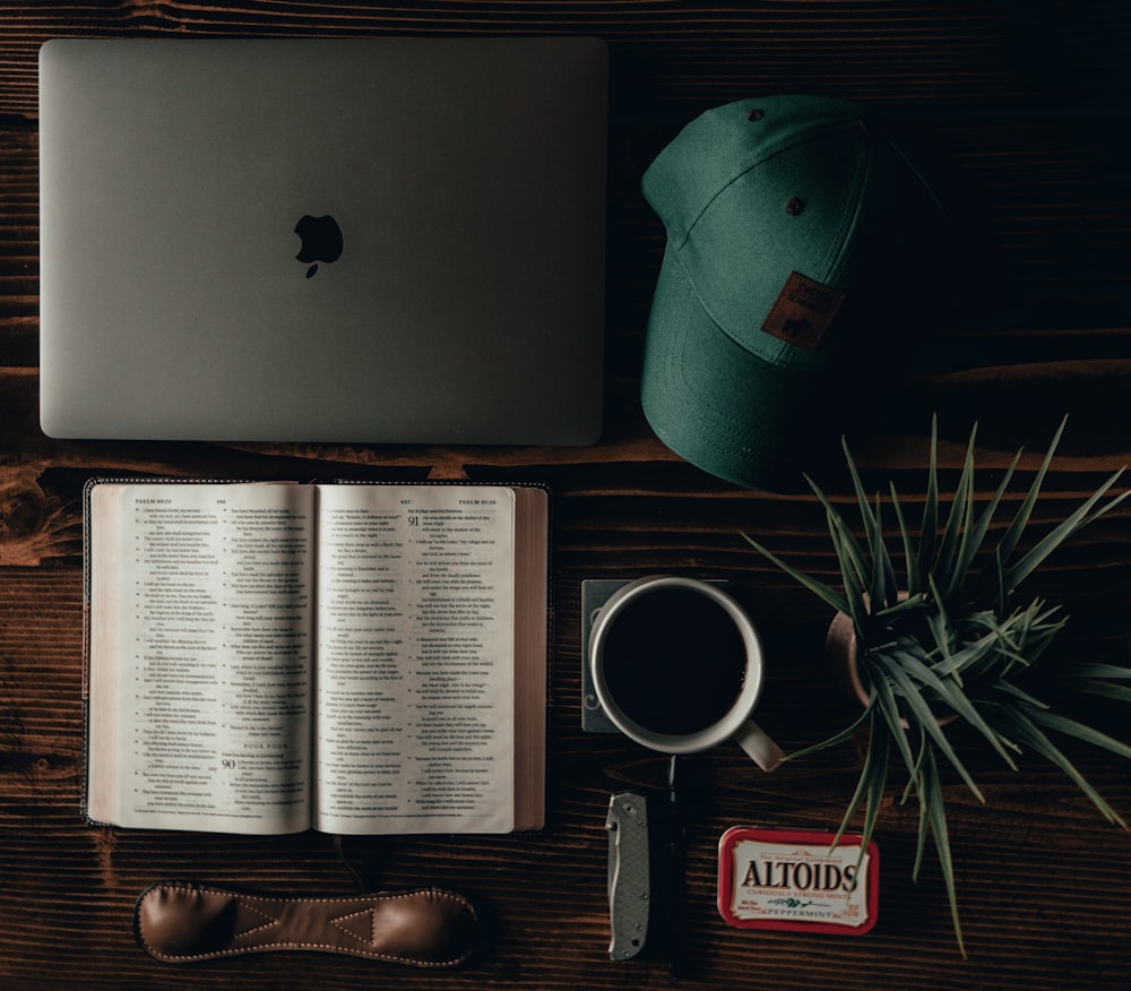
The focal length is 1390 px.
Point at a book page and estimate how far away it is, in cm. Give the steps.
Pixel: (199, 656)
Opposite edges: (199, 487), (203, 829)
Apparent span = √((203 - 199)² + (829 - 487)²) = 342 px
Physical span ≈ 21.6 cm
Distance from the camera = focal length × physical span / apparent span = 1390 × 21.6 / 342 = 87.8 cm
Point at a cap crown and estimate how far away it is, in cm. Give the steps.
Pixel: (769, 212)
Opposite edges: (758, 356), (778, 96)
Apparent span = √((778 - 758)² + (356 - 96)²) = 261 px
Physical span ≈ 14.2 cm
Distance from the camera = focal length × physical span / apparent span = 1390 × 14.2 / 261 = 75.6 cm
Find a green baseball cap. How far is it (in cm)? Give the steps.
Pixel: (780, 279)
Opposite edges: (723, 476), (831, 100)
Apparent span = √((831 - 723)² + (476 - 100)²) = 391 px
Physical span ≈ 21.7 cm
Distance from the camera = focal length × physical span / apparent span = 1390 × 21.7 / 391 = 77.1 cm
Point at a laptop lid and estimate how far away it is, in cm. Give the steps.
Pixel: (325, 238)
Opposite edges: (44, 238), (601, 242)
Apparent span = √((601 - 44)² + (242 - 238)²) = 557 px
Physical span ≈ 33.5 cm
Distance from the camera = focal length × physical span / apparent span = 1390 × 33.5 / 557 = 83.6 cm
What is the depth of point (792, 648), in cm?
87.5
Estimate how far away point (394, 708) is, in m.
0.87
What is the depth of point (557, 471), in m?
0.88
